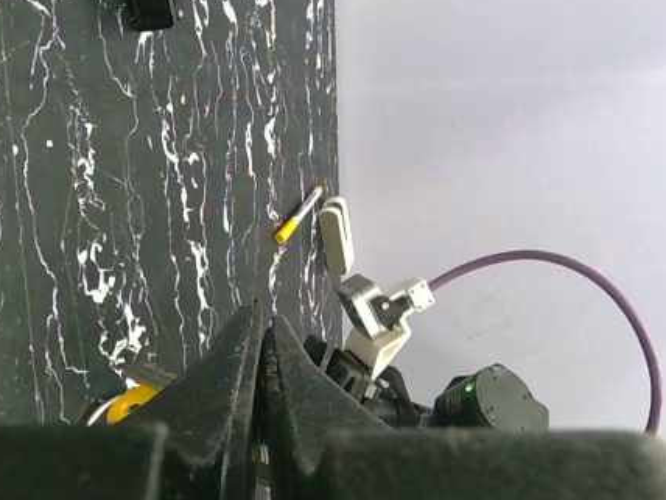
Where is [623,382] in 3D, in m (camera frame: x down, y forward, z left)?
(0.174, 0.845, -0.379)

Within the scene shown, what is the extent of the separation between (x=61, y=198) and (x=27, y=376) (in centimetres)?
10.5

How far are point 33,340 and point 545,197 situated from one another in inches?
27.07

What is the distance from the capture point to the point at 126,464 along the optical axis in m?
0.035

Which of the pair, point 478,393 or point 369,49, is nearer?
point 478,393

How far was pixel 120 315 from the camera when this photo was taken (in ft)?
1.346

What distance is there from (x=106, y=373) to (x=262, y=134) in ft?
1.027

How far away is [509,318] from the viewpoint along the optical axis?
0.878 m

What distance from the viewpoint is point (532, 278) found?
85.9 centimetres

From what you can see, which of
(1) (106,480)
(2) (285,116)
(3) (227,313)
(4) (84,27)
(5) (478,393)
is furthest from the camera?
(2) (285,116)

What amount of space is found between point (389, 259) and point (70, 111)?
61.9 centimetres

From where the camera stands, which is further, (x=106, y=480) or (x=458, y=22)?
(x=458, y=22)

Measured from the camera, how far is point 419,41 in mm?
858

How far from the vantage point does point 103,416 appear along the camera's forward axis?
39.4cm

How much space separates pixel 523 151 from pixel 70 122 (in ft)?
2.088

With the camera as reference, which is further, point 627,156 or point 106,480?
point 627,156

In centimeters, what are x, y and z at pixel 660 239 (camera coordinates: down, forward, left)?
(-1.4, 80.4, -40.6)

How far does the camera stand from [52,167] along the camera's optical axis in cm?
34.2

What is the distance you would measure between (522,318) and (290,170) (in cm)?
39.9

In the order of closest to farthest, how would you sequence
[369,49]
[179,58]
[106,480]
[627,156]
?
1. [106,480]
2. [179,58]
3. [627,156]
4. [369,49]

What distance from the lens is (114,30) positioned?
391 millimetres

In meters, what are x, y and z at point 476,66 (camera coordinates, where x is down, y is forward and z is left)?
(-0.247, 0.840, -0.191)

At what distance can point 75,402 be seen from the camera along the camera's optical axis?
1.211ft
